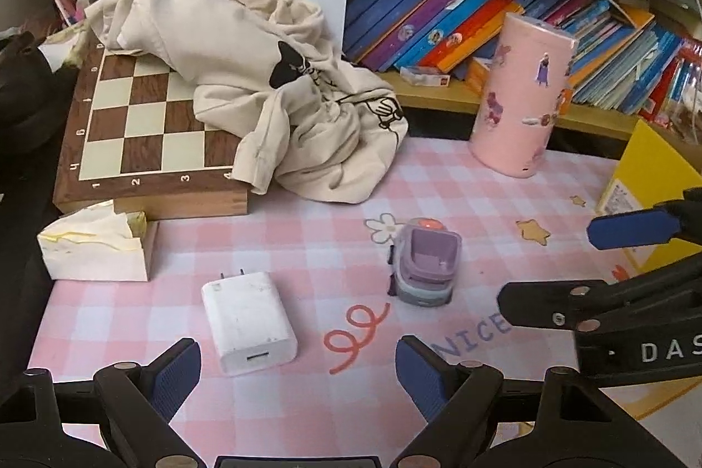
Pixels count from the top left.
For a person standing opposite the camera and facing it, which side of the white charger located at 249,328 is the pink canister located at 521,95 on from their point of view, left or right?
Left.
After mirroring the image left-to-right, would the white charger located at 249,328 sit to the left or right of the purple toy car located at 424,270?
Right.
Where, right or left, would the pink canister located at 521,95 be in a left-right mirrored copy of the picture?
Left.
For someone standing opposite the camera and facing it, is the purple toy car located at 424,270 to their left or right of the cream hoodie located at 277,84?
Left.
